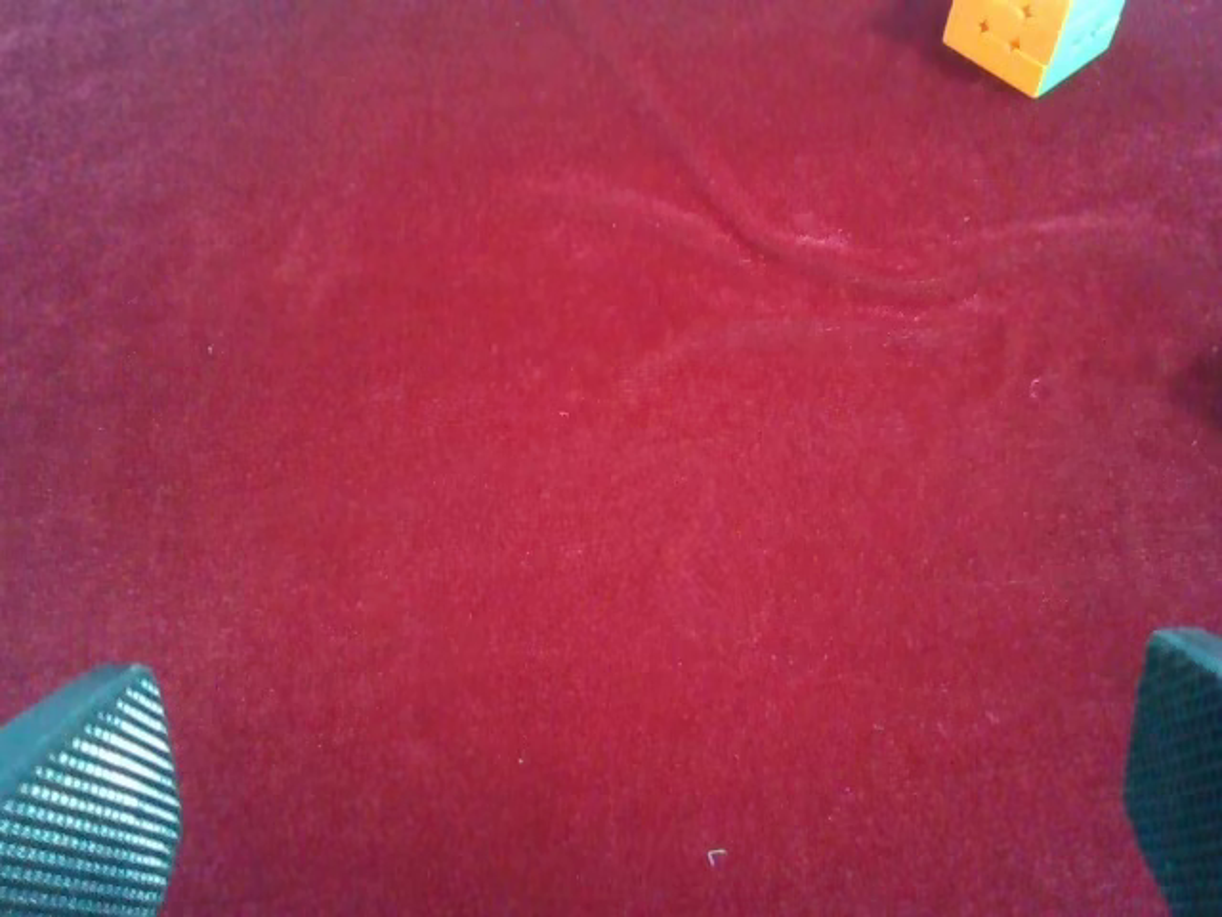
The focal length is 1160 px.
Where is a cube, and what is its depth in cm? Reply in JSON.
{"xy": [1032, 37], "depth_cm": 54.2}
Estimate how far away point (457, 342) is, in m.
0.464
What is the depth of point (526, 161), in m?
0.524
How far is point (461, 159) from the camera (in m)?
0.523
